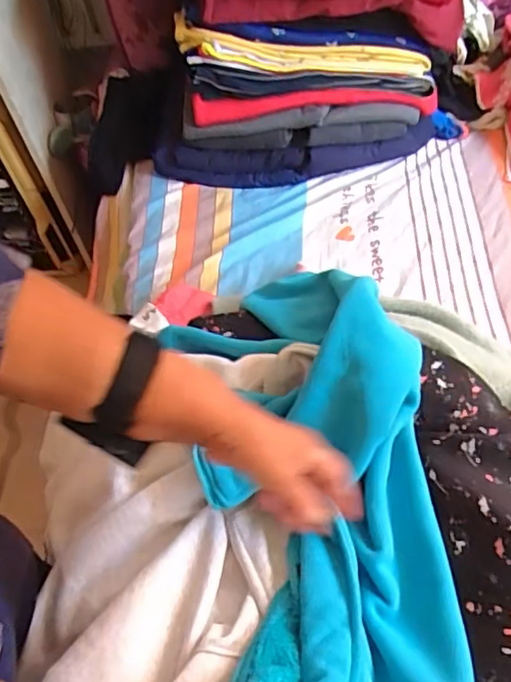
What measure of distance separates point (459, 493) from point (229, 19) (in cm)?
81.0

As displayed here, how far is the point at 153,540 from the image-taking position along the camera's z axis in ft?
1.932

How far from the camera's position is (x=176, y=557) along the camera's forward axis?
54.7 cm

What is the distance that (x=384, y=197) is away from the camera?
1029mm

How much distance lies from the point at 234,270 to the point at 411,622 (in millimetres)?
629

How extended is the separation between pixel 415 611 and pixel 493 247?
68.2 centimetres

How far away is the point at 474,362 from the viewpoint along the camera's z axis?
712 millimetres

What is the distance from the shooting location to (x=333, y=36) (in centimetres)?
94.6

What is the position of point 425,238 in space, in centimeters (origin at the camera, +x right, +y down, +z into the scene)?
(29.8, -17.5, 97.0)

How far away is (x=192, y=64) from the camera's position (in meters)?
0.950

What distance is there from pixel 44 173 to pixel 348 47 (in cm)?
67.3

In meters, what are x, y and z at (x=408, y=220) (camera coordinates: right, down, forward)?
(0.276, -0.211, 0.995)

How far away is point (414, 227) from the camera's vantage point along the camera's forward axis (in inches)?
39.07

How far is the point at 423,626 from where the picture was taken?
479 millimetres

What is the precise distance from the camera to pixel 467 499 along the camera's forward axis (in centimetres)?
53.0

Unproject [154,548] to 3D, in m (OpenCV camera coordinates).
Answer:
(-0.099, 0.212, 0.588)

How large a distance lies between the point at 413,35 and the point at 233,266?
487 mm
